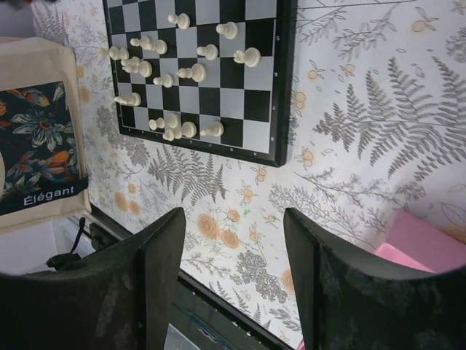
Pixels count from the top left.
- axial distance tip to the cream-white rook at column 196, row 73: 0.212 meters
- axial distance tip to the board at column 245, row 98: 0.178 meters
- axial distance tip to the white pawn at column 209, row 51: 0.219 meters
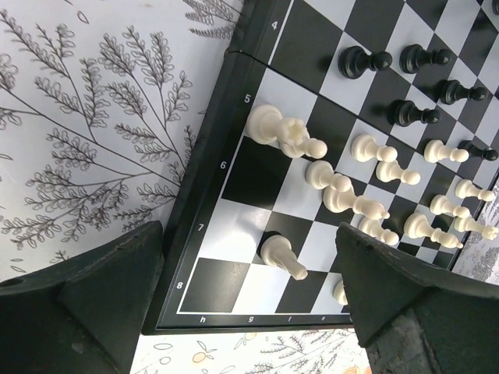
- axial distance tip to the black pawn at column 354, row 61: 0.068 meters
- axial distance tip to the cream-white rook at column 416, row 226: 0.048 meters
- axial distance tip to the board at column 245, row 194: 0.016 meters
